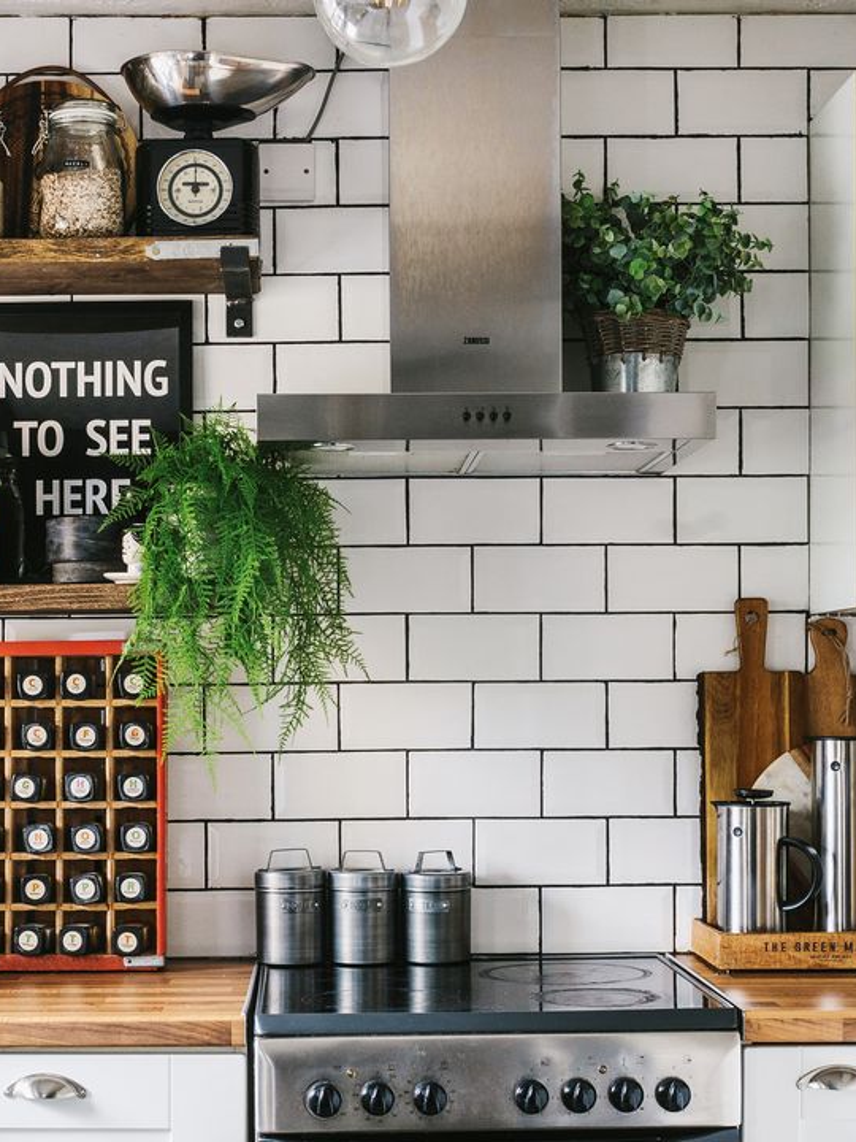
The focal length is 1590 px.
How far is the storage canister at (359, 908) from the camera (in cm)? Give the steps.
Edge pixels: (363, 849), (363, 966)
Real size across the view: about 19.3 cm
Size in the image = 966 - 849 = 117 px
Depth = focal length * real size / size in the image = 1590 * 19.3 / 117 = 262.3 cm
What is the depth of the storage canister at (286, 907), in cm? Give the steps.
Edge pixels: (289, 848), (292, 967)
Real size across the view: about 19.8 cm
Size in the image = sqrt((292 - 289)^2 + (967 - 848)^2) = 119 px
Depth = focal length * real size / size in the image = 1590 * 19.8 / 119 = 264.6 cm
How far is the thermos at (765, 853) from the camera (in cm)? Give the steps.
Edge pixels: (765, 791), (765, 933)
Real size across the view: about 23.3 cm
Size in the image = 933 - 791 = 142 px
Depth = focal length * real size / size in the image = 1590 * 23.3 / 142 = 260.9 cm
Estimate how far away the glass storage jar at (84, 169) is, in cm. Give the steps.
Edge pixels: (78, 99), (78, 237)
Real size across the view: about 23.0 cm
Size in the image = 237 - 99 = 138 px
Depth = focal length * real size / size in the image = 1590 * 23.0 / 138 = 265.0 cm
